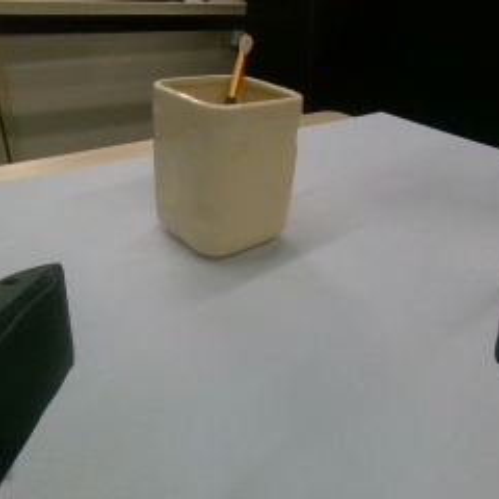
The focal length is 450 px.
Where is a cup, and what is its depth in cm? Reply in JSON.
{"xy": [227, 165], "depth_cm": 27.5}
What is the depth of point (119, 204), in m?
0.379
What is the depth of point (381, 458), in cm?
19.3
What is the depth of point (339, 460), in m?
0.191
